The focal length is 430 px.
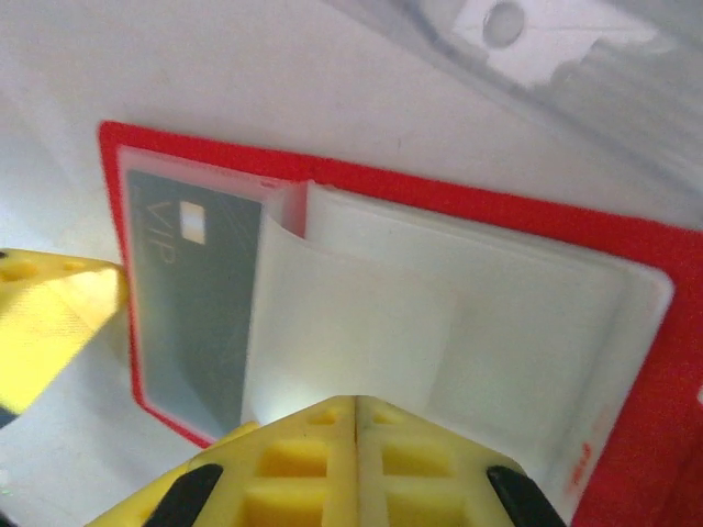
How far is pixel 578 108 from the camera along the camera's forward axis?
0.076m

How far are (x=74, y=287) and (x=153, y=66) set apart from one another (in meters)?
0.072

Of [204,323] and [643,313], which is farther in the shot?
[204,323]

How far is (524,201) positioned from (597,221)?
1.3cm

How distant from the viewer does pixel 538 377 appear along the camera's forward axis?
90mm

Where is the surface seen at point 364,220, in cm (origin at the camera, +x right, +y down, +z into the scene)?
(0.3, -1.0, 9.9)

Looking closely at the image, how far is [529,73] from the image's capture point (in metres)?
0.078

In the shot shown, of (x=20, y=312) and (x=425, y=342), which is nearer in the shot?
(x=425, y=342)

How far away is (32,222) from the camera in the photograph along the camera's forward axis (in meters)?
0.175

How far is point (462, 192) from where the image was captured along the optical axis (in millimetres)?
88

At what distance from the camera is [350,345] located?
10.2 centimetres

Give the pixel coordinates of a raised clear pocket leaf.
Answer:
(342, 318)

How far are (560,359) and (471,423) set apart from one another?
0.026m

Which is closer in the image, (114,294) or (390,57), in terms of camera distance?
(390,57)

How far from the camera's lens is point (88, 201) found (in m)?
0.152

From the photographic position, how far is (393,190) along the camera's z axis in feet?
0.311

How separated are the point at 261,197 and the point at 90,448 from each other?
182mm

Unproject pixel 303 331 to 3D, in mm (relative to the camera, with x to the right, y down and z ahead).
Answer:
(-11, 17, 106)
